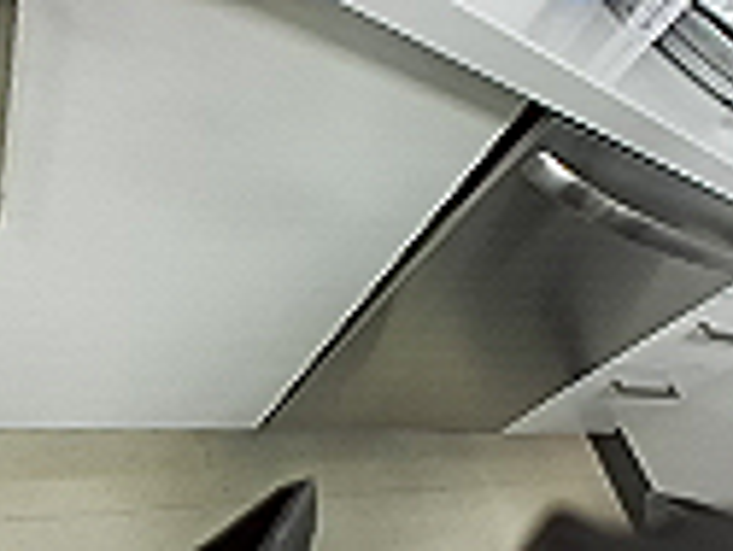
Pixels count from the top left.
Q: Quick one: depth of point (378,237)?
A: 61.6 cm
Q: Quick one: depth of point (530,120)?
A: 51.6 cm
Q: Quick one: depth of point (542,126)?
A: 50.3 cm
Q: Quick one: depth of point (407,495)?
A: 114.7 cm
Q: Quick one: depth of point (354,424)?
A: 105.7 cm
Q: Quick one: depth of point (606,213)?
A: 56.4 cm
